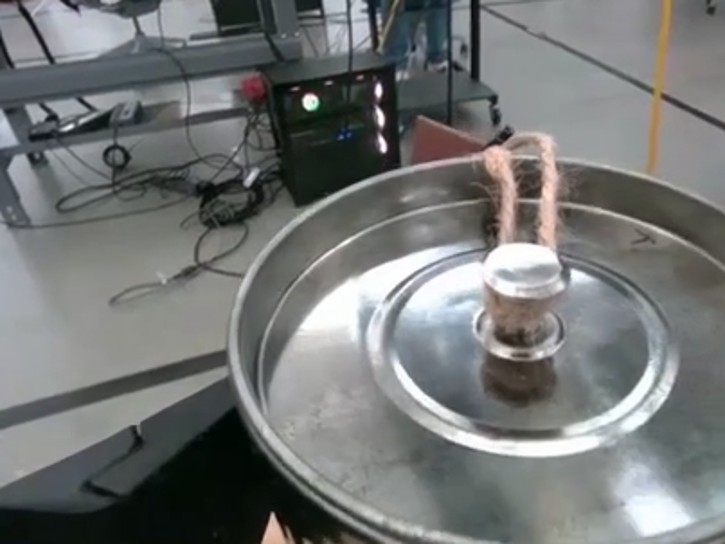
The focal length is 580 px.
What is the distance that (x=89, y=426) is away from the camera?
1563 millimetres

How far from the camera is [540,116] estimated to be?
2870 millimetres

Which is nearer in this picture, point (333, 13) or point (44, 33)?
point (44, 33)

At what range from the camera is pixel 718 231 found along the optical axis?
0.328 feet

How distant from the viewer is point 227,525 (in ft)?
0.276

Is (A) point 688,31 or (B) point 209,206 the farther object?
(A) point 688,31

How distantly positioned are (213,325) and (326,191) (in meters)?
0.804

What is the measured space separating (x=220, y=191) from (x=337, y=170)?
0.485 m

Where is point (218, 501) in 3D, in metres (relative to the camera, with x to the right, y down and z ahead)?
(-0.019, 0.031, 0.082)

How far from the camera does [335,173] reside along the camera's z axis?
2.371 metres

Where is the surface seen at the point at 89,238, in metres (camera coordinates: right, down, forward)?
(-1.004, -0.125, 2.329)

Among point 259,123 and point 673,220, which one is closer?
point 673,220

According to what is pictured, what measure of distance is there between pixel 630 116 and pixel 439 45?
3.390 ft

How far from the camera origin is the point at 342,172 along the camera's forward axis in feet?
7.803

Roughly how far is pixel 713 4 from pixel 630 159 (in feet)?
9.189

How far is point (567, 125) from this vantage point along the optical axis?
2765mm

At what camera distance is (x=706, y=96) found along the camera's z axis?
2.924 metres

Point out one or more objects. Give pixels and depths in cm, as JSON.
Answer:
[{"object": "squat silvery round holder", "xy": [533, 350], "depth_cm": 8.8}]
